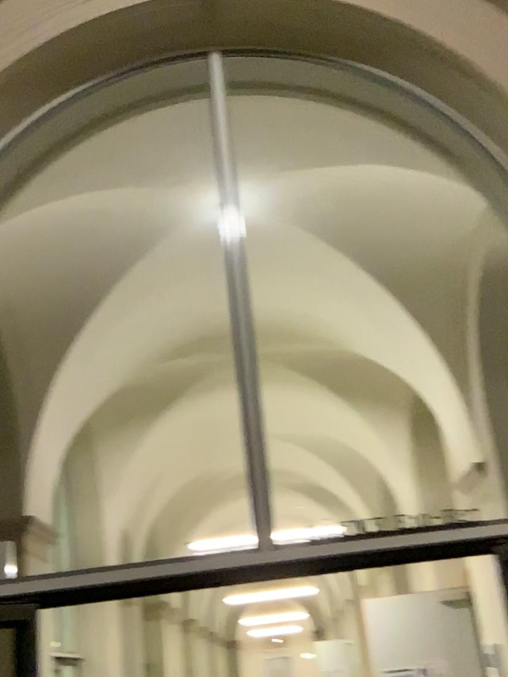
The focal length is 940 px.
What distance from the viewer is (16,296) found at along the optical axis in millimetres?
4511

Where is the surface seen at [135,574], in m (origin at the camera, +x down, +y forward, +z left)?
(0.82, 3.38, 0.41)

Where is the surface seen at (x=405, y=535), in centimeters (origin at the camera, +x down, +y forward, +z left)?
(68, 334, -53)

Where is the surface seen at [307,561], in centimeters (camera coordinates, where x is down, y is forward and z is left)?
(78, 339, -19)

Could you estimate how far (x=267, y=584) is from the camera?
344cm

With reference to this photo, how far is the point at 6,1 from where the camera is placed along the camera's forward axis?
3.74m

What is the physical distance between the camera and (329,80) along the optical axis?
14.3ft

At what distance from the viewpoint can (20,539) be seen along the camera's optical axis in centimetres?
357

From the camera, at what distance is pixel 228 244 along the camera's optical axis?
12.4ft

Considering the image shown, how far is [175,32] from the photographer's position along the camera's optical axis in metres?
3.95

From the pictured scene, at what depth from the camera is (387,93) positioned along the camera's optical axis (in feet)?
14.2

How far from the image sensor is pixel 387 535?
337 centimetres

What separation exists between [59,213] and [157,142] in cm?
58
